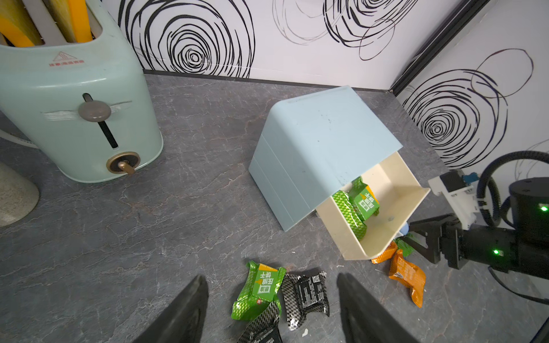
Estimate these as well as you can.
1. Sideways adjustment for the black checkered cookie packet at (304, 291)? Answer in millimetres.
Centering the tool tip on the black checkered cookie packet at (304, 291) calls for a sideways translation of 48 millimetres right.
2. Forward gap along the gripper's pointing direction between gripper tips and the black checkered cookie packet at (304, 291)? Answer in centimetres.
Counting only the direction the gripper points, the black checkered cookie packet at (304, 291) is ahead of the jaw tips by 12.1 centimetres.
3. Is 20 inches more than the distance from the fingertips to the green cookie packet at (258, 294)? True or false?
True.
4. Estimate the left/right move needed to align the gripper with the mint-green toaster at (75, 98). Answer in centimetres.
Centering the tool tip on the mint-green toaster at (75, 98) calls for a sideways translation of 18.6 centimetres left.
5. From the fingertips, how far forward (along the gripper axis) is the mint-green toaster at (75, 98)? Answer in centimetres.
Counting only the direction the gripper points, the mint-green toaster at (75, 98) is ahead of the jaw tips by 12.9 centimetres.
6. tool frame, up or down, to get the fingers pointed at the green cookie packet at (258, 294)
To aim directly at the green cookie packet at (258, 294), the end effector must shift, in its own frame, down.
